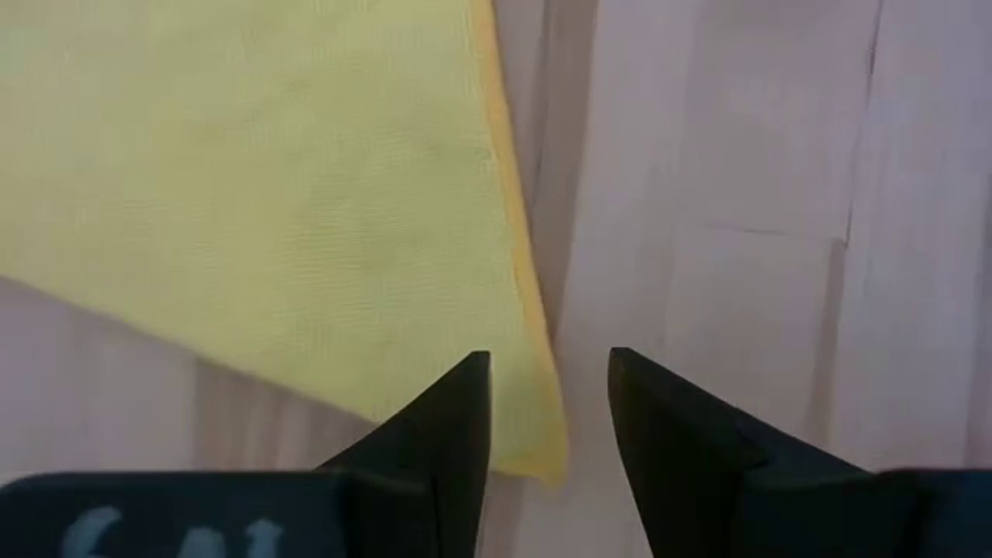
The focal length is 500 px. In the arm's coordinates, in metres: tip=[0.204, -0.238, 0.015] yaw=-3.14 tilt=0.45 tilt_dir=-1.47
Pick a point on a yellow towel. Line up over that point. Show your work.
Yellow towel: pixel (259, 186)
Where the gripper would land: (543, 366)
Error right in the picture ≈ -0.077 m
Error up in the picture ≈ 0.048 m
Picture right, in the arm's axes = (cos(yaw), sin(yaw)) = (cos(-3.14), sin(-3.14)) = (-1.000, -0.002)
Picture up, in the arm's axes = (-sin(yaw), cos(yaw)) = (0.002, -1.000)
Move = error right × picture right + error up × picture up = -0.077 × (-1.000, -0.002) + 0.048 × (0.002, -1.000) = (0.077, -0.048) m
Goal = tip + move = (0.204, -0.238) + (0.077, -0.048) = (0.281, -0.286) m
Length of the move = √(0.077² + (-0.048)²) = 0.091 m
Lined up before the move (within 0.02 m)? 0.091 ≥ 0.02, so no
